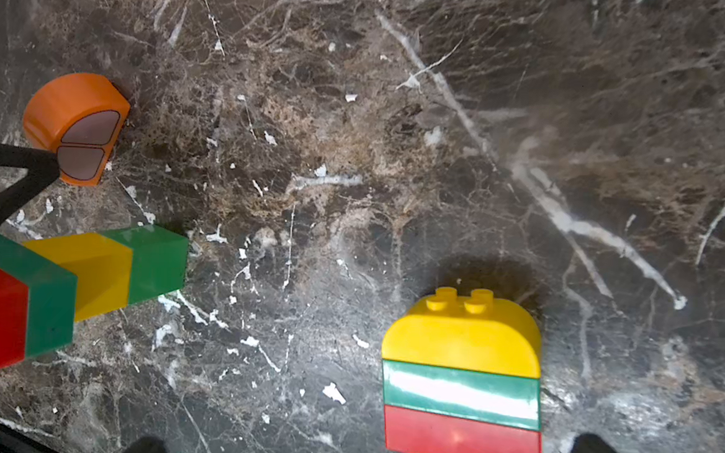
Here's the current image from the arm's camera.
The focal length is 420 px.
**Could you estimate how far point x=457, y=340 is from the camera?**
165 mm

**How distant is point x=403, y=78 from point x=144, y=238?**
171 mm

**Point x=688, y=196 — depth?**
156 mm

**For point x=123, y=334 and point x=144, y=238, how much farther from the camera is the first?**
52 mm

